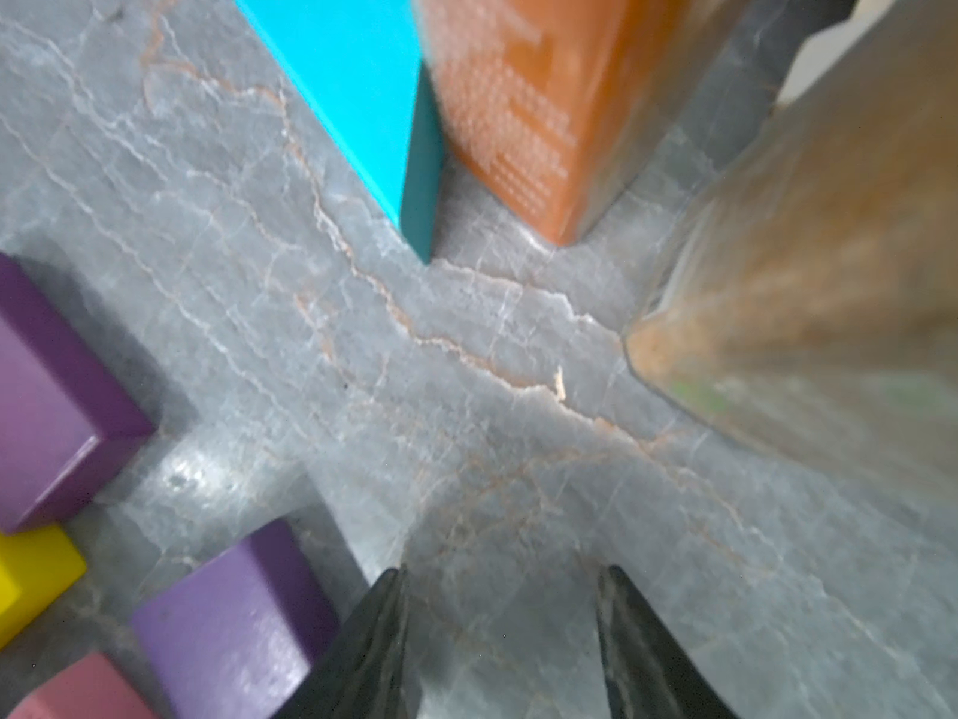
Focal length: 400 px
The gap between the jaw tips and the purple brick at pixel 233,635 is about 5.7 centimetres.
